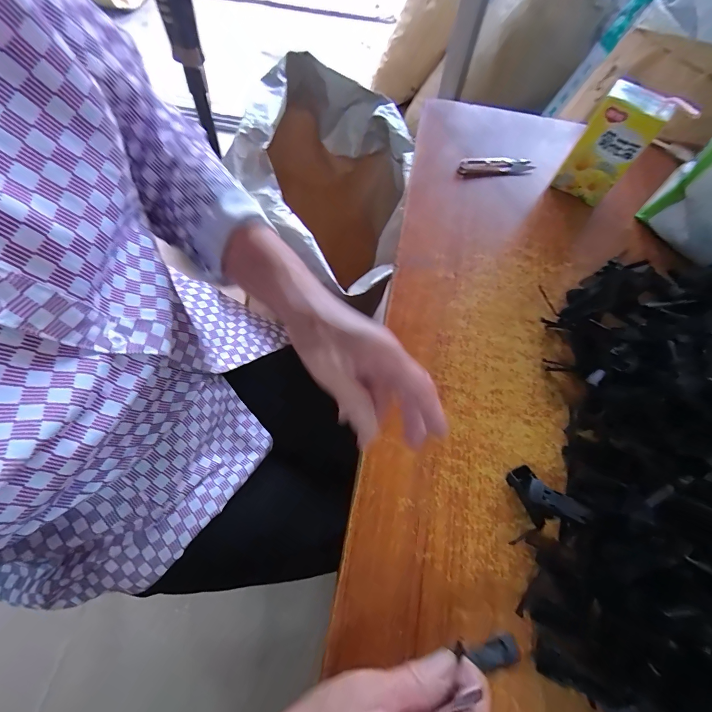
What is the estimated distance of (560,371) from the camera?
33.8 cm

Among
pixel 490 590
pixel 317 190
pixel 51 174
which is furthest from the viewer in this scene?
pixel 317 190

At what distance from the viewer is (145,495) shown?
303mm

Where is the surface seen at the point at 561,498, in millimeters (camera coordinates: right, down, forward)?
(161, 112, 268)

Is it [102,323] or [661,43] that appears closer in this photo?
[102,323]

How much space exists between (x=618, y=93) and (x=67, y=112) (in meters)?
0.491

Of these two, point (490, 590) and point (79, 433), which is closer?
point (79, 433)

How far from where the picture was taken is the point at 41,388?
19.8 cm

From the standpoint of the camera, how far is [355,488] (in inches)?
11.68

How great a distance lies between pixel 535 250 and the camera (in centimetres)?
40.8

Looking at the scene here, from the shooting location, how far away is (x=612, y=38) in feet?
2.590

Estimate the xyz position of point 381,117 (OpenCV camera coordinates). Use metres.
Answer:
(0.041, -0.376, 0.539)

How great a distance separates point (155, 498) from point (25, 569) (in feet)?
0.522

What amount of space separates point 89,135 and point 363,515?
1.048 feet

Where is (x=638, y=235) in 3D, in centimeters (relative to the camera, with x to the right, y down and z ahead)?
(34.6, -14.7, 41.9)

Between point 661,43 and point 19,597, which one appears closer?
point 19,597

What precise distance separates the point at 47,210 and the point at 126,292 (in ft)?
0.249

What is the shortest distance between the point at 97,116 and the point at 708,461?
1.472 ft

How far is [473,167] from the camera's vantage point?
17.69 inches

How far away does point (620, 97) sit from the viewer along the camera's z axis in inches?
14.21

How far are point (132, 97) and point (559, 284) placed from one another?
42.4 cm

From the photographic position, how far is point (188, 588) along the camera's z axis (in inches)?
16.93

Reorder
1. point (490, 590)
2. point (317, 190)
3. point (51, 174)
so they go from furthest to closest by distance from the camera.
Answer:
point (317, 190) → point (490, 590) → point (51, 174)
